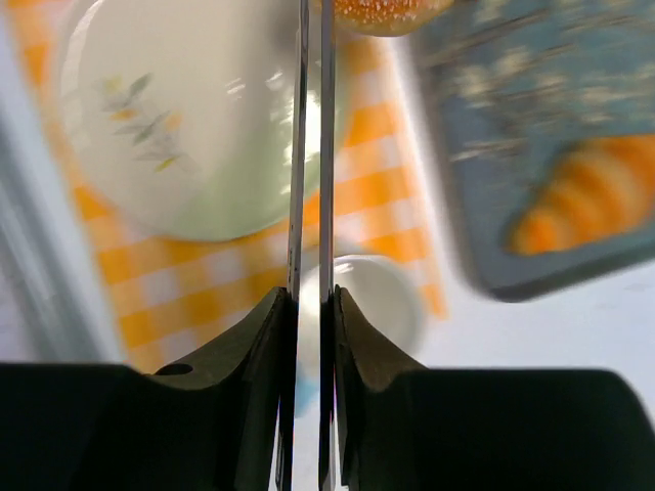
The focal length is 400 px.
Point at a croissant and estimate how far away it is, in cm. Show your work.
Location: (599, 194)
Edges: (575, 148), (588, 242)
Size in the image = √((588 - 575)² + (242 - 148)²) = 95 px
Real size ≈ 7.7 cm
Distance = focal length × real size / size in the image = 400 × 7.7 / 95 = 32.4 cm
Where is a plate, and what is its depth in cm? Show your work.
Location: (174, 89)
Edges: (61, 120), (292, 120)
Size in the image = 292 - 61 = 231 px
Real size ≈ 16.5 cm
Distance = focal length × real size / size in the image = 400 × 16.5 / 231 = 28.6 cm
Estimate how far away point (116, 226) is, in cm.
30.3
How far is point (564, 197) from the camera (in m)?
0.311
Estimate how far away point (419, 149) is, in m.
0.325
